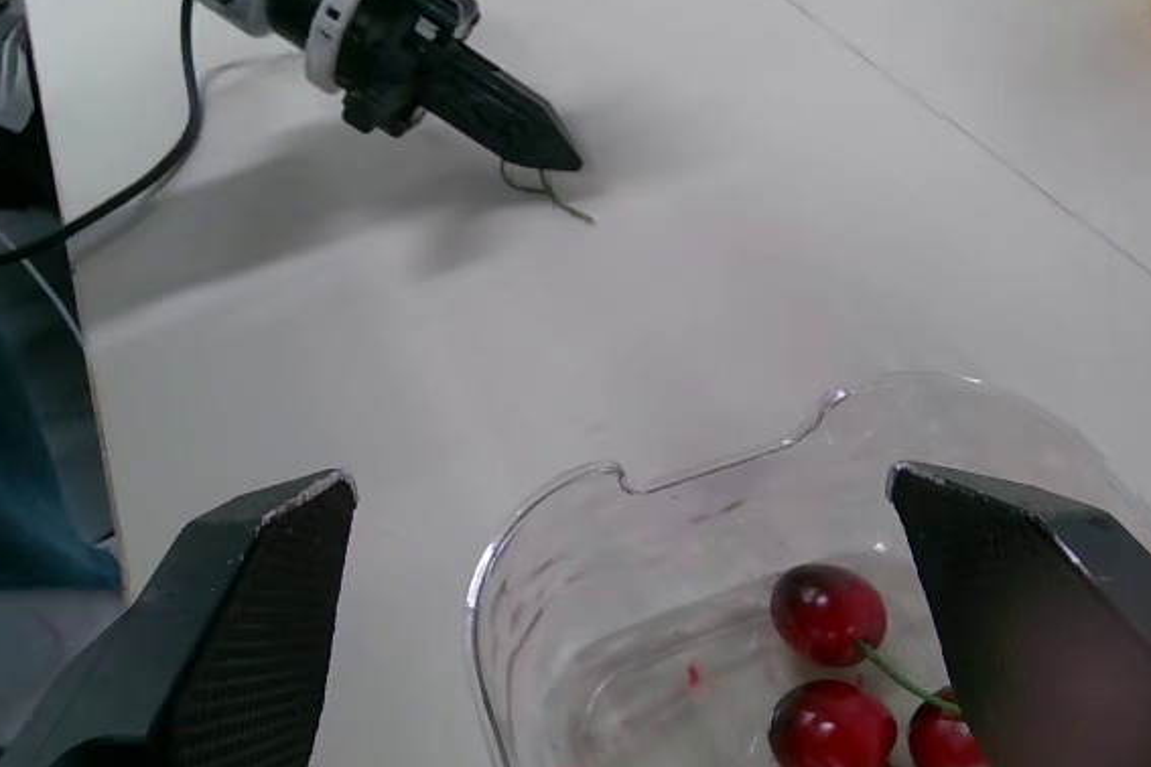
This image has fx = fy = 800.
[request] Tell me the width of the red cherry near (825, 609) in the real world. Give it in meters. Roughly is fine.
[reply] It's about 0.03 m across.
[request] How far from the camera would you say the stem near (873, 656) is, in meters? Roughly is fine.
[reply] The camera is 0.21 m from the stem near (873, 656).
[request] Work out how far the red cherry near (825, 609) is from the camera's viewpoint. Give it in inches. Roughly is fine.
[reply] Somewhere near 8 in.
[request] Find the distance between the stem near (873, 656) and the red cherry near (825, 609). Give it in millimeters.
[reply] About 18 mm.
